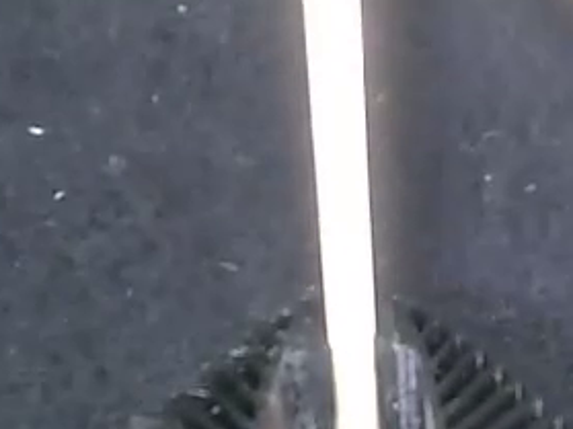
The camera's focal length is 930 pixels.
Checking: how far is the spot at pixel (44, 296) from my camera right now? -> 13.4 cm or so.
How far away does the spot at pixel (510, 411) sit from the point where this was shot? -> 10.2 cm from the camera.
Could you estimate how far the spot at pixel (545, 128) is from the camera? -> Roughly 12.2 cm from the viewpoint.
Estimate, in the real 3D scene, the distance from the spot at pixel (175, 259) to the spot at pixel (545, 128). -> Somewhere around 5.4 cm.
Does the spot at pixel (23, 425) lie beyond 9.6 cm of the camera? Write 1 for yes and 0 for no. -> 1
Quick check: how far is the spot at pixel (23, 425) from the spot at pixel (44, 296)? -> Around 2.1 cm.
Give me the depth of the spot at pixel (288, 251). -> It's roughly 13.0 cm from the lens.
